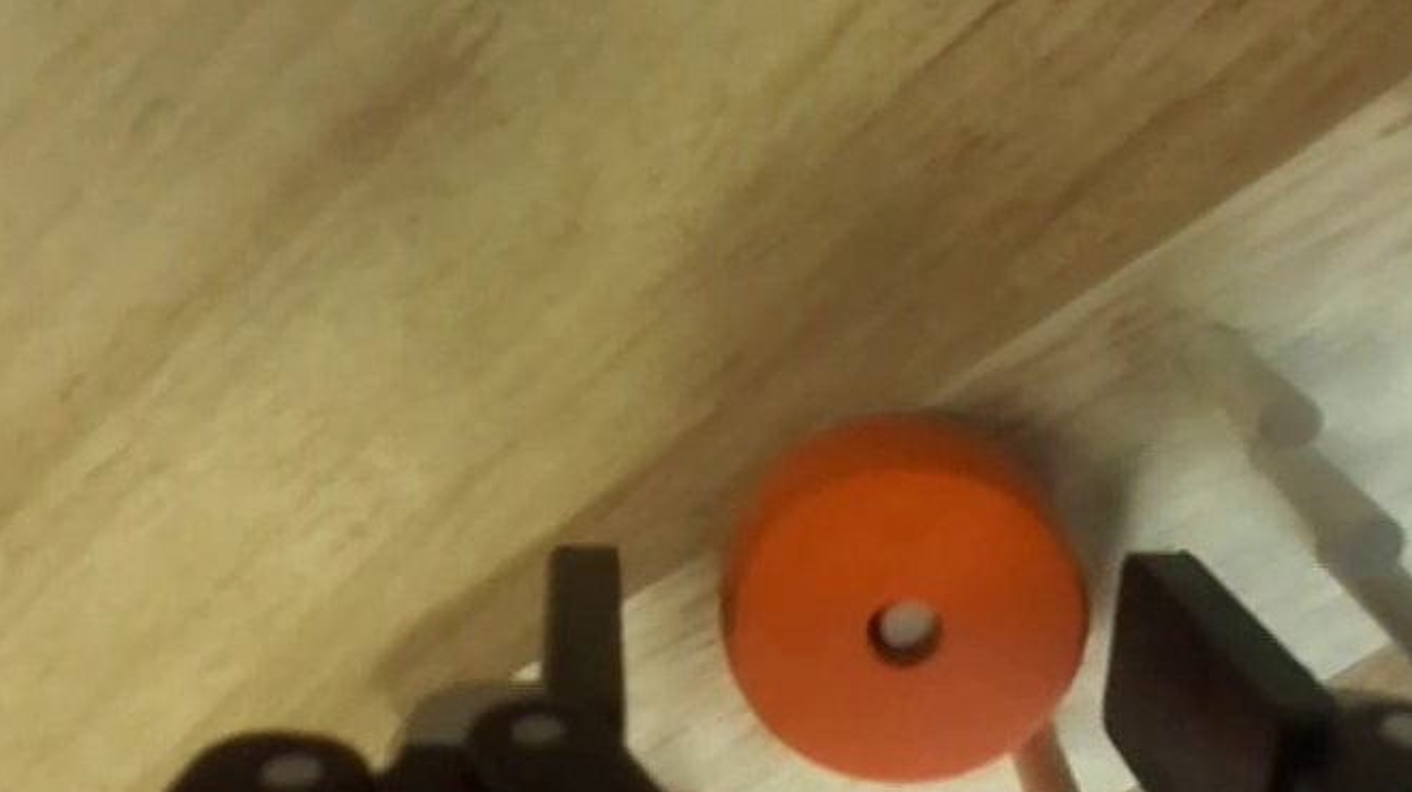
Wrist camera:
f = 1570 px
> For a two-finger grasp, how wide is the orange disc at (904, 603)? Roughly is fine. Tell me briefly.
It measures about 4 centimetres.
